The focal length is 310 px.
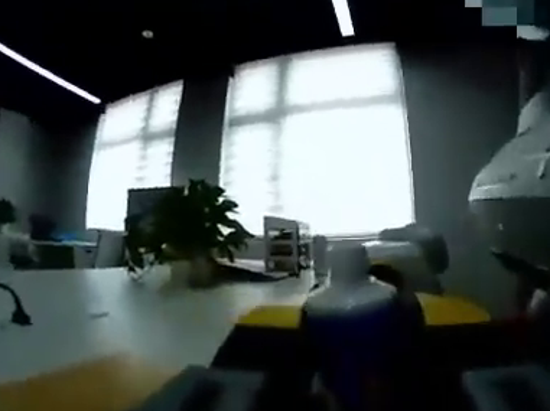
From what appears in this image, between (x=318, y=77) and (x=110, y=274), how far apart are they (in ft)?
8.314

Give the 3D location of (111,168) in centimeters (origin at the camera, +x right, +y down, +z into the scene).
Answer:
(-230.6, -43.3, 376.9)

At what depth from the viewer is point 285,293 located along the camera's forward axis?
3.188 ft

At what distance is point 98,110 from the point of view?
13.508 ft

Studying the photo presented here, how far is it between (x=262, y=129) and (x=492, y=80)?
2.281m

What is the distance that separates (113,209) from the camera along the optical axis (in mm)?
3643

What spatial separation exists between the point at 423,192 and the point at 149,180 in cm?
296.4

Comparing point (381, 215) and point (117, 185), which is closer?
point (381, 215)

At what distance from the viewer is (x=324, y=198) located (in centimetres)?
260.3

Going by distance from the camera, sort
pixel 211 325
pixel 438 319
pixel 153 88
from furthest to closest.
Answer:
1. pixel 153 88
2. pixel 211 325
3. pixel 438 319

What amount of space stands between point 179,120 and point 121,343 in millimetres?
3297

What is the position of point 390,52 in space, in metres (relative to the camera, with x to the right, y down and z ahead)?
(1.072, -1.488, 2.516)

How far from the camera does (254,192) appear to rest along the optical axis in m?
2.868

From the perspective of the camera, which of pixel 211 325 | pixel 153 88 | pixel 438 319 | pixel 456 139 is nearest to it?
pixel 438 319

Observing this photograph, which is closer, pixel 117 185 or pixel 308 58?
pixel 308 58

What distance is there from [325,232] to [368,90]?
1368mm

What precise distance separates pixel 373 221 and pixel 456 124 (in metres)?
1.112

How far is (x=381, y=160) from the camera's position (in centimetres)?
243.5

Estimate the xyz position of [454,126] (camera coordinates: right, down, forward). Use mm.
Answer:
(1496, -661, 2173)

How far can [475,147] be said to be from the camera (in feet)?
6.799

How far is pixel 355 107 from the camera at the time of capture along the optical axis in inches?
101.89

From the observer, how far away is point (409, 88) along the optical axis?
93.70 inches
